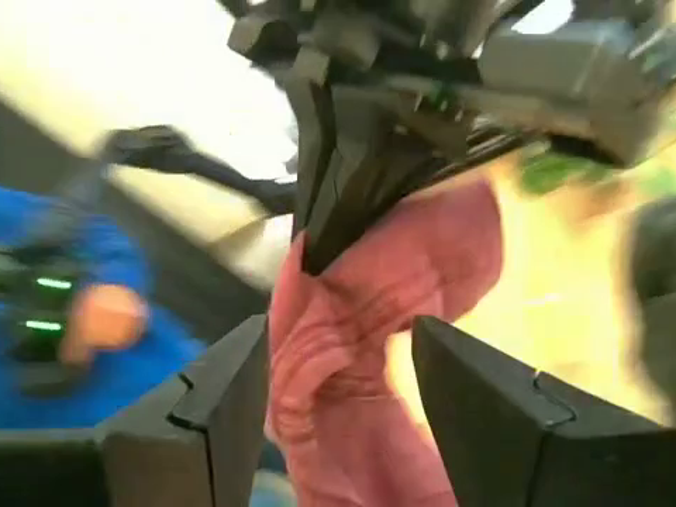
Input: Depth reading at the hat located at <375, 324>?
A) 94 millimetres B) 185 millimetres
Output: B
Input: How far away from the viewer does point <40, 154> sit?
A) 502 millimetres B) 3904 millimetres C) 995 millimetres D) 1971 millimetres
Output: D
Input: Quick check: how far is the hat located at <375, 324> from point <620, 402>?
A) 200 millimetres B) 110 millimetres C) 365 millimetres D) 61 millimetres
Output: C
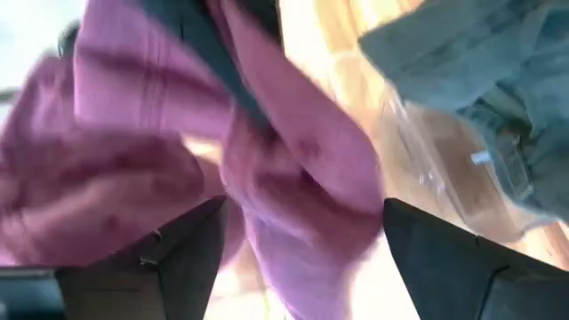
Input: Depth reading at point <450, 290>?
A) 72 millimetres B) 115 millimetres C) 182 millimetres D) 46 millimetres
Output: A
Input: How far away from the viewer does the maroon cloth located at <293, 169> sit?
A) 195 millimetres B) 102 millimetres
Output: B
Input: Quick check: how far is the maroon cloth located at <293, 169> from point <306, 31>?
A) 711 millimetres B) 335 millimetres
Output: B
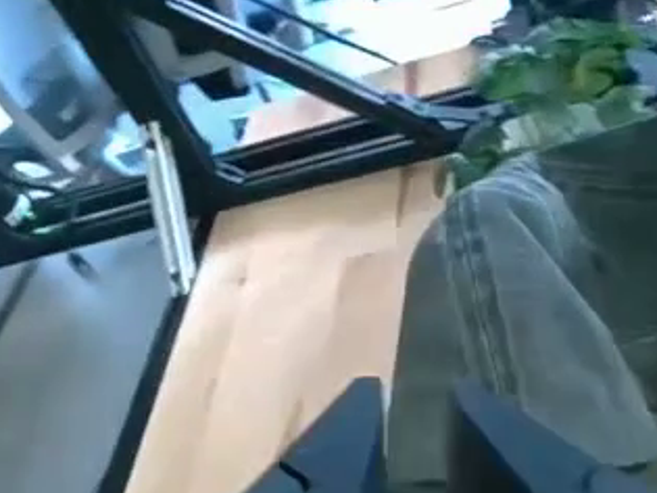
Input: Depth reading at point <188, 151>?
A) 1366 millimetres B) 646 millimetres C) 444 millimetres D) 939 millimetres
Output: B
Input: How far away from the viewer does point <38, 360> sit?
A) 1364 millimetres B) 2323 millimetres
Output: B
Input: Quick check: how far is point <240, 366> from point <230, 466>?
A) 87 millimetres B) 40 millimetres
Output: A
